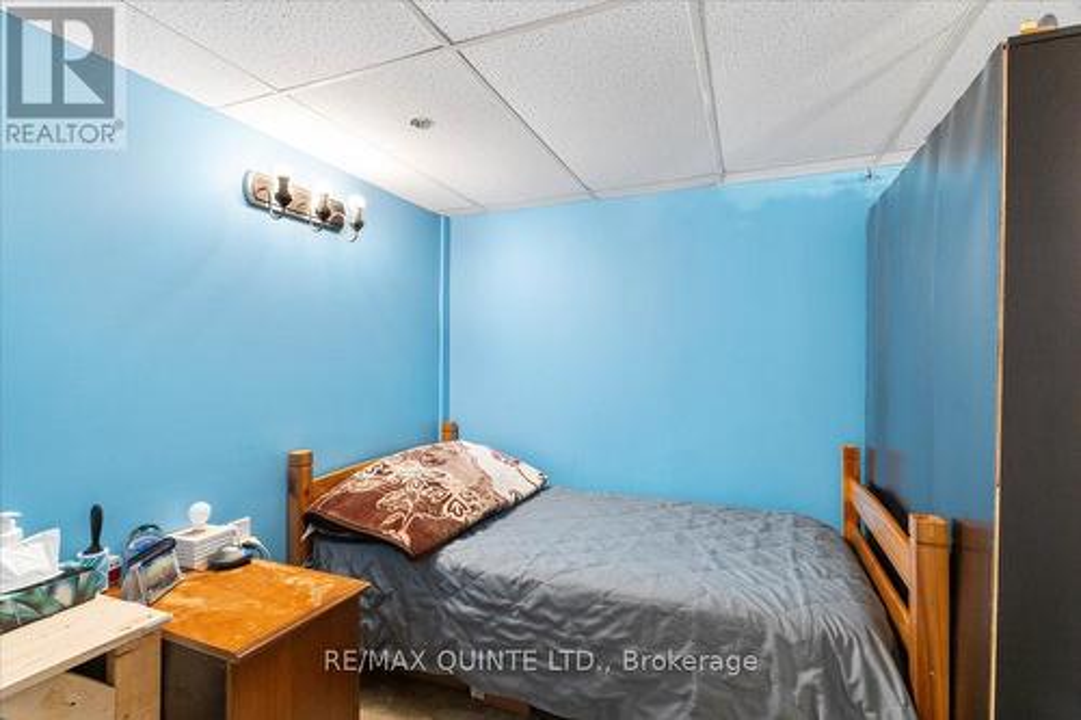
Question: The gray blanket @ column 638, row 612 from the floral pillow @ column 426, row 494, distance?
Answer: 73.4 cm

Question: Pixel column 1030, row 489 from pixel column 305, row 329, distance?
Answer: 185.0 cm

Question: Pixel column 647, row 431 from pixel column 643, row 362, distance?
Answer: 26.9 cm

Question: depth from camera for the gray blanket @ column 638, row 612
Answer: 145.4 cm

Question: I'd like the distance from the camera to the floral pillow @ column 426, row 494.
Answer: 183.8 cm

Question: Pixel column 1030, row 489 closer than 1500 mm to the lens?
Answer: Yes

